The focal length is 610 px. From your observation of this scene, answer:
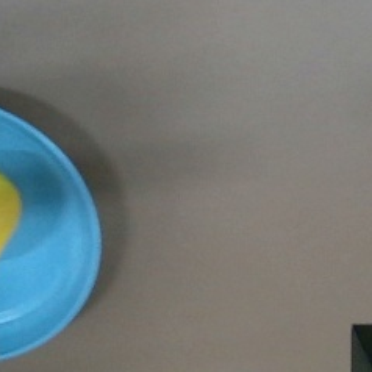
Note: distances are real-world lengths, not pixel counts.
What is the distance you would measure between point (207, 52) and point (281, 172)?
98mm

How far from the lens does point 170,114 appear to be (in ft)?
1.298

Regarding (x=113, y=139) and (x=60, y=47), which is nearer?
(x=60, y=47)

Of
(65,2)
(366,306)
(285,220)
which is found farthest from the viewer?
(366,306)

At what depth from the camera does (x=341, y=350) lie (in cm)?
47.3

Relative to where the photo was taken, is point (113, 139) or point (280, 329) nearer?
point (113, 139)

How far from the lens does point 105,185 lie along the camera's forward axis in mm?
419

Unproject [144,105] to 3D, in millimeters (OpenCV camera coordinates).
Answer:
(-27, -53, 393)

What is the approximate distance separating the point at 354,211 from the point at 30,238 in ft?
0.741

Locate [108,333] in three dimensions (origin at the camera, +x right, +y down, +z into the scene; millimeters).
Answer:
(-57, 109, 471)

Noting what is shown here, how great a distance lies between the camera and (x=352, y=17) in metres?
0.365

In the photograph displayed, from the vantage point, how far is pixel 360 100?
1.274 ft

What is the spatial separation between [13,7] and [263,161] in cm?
18.9

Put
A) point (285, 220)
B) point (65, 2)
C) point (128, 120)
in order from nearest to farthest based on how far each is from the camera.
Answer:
point (65, 2)
point (128, 120)
point (285, 220)

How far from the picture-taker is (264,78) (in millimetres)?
384

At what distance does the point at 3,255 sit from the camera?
0.439 metres

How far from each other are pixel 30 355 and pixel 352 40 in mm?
331

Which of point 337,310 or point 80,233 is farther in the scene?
point 337,310

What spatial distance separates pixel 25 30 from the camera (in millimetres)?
374

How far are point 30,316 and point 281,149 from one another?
218 mm

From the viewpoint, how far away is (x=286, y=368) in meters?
0.481

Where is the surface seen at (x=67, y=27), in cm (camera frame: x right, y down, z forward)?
(-7.4, -9.9, 37.2)

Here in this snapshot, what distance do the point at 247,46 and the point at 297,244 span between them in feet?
0.487
